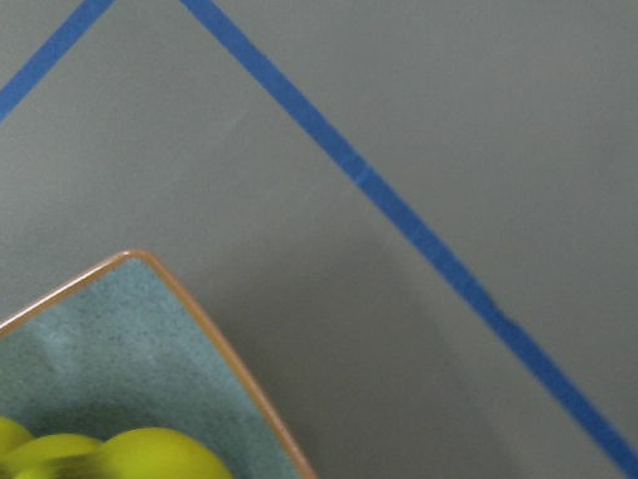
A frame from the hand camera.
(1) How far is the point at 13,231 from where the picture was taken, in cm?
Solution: About 28 cm
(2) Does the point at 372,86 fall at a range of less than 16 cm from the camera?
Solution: No
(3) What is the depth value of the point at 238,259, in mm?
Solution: About 263 mm
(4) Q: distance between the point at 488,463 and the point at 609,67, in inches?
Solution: About 7 in
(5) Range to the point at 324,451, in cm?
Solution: About 26 cm
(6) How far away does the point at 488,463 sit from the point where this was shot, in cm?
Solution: About 25 cm
